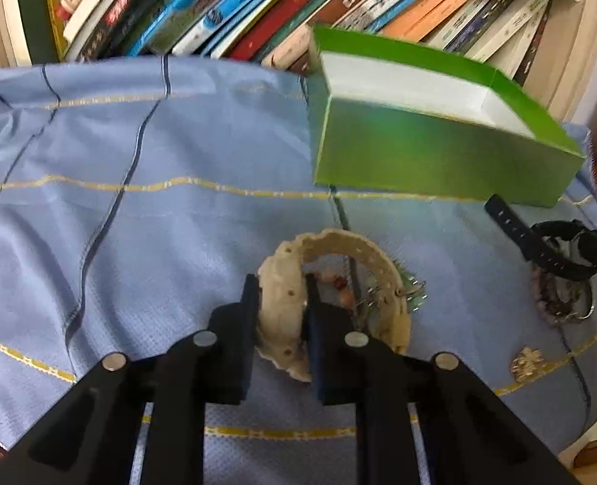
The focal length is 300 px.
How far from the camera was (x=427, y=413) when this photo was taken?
64 mm

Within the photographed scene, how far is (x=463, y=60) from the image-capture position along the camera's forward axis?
0.30 metres

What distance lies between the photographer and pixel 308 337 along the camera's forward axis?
9.7 cm

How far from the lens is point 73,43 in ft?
0.73

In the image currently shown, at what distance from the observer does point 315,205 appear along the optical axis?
0.21 m

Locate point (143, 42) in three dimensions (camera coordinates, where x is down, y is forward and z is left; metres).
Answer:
(-0.230, 0.257, 0.181)

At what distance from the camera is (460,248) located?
0.650 feet

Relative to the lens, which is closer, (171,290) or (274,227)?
(171,290)

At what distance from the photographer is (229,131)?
9.88 inches

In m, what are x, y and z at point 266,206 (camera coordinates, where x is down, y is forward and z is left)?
(-0.024, 0.202, 0.022)

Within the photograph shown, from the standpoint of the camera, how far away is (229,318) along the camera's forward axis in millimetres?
90

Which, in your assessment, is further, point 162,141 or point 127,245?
point 162,141

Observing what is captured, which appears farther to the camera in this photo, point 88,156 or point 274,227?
point 88,156

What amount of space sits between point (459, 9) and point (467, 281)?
0.34 metres

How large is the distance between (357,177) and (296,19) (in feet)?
0.74

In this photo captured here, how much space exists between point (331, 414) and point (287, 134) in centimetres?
22.5

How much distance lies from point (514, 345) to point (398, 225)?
0.404ft
